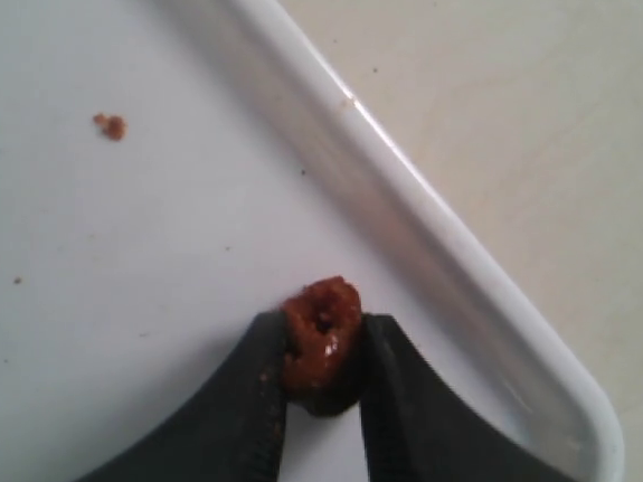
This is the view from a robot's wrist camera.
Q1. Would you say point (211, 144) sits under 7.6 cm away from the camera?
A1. no

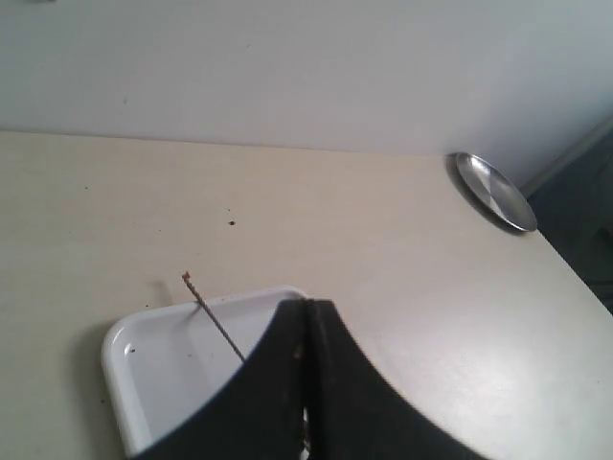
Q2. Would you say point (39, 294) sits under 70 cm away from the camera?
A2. yes

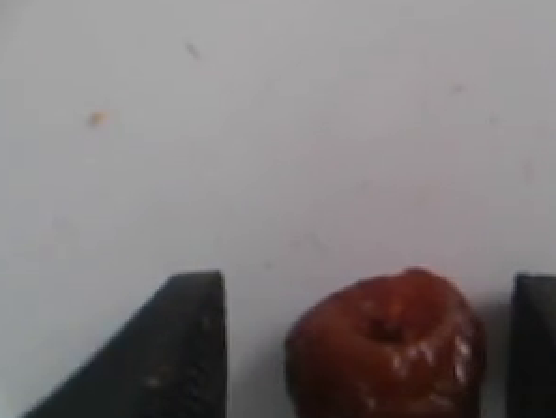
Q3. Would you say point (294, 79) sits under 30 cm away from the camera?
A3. yes

